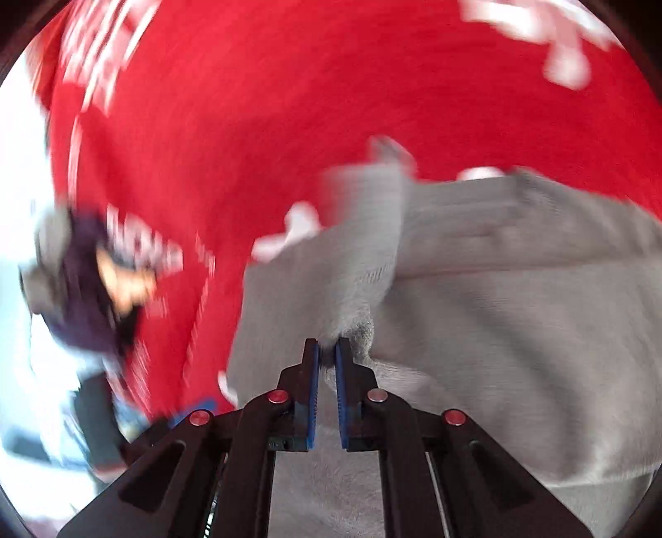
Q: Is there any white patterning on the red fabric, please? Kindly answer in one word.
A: Yes
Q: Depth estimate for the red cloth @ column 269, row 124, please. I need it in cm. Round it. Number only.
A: 20
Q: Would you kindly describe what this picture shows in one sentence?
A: A black two-fingered gripper is pinching a piece of grey fabric that lies over a red cloth with white patterns, with a blurry, bright background on the left.
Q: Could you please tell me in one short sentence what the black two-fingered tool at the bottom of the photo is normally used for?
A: It is normally used for gripping and picking up objects.
